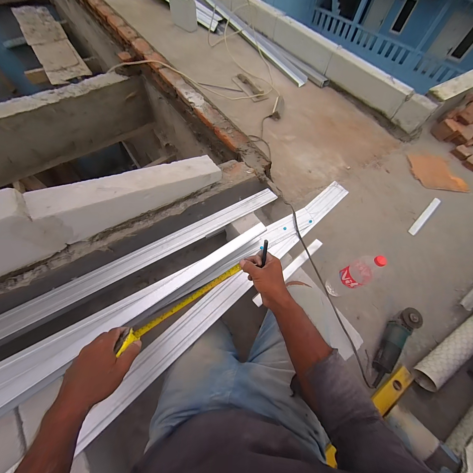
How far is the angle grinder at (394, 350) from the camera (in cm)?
77.1
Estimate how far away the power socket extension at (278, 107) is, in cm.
139.0
